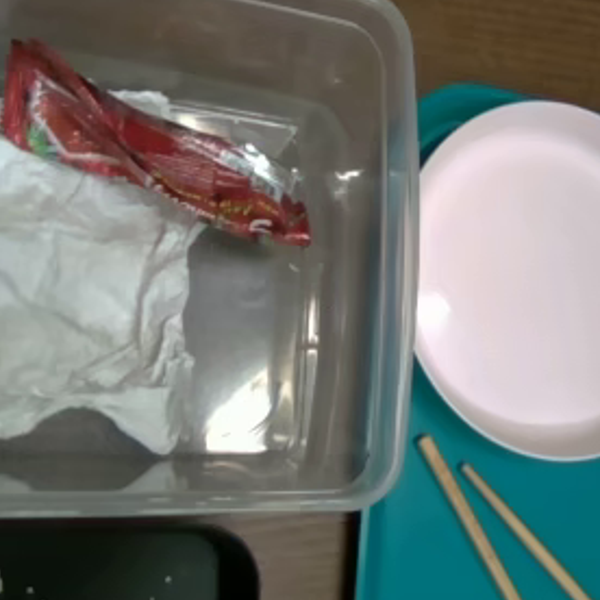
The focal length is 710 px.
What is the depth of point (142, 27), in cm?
28.7
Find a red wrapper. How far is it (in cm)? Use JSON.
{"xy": [66, 120], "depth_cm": 28.2}
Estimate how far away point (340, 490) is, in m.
0.247
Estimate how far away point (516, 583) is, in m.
0.366
